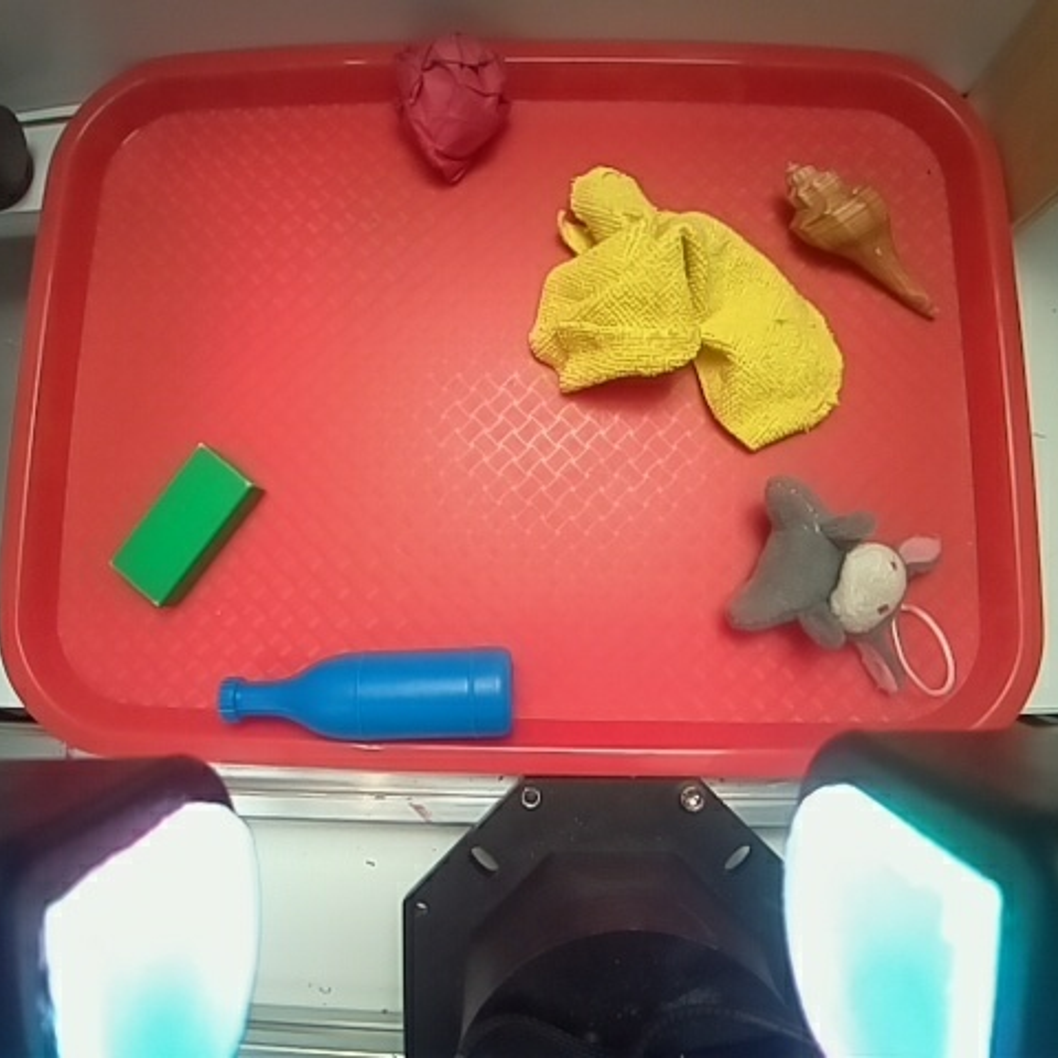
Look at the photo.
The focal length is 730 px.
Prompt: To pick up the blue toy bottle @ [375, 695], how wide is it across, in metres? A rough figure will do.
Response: It measures about 0.03 m.

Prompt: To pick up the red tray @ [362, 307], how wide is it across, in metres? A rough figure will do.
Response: It measures about 0.42 m.

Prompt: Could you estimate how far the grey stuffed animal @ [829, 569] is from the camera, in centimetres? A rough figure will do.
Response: That's 27 cm.

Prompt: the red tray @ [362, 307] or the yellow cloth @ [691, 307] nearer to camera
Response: Looks like the yellow cloth.

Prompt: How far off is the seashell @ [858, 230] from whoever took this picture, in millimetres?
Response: Roughly 288 mm from the viewpoint.

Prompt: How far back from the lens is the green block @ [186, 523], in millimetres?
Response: Roughly 293 mm from the viewpoint.

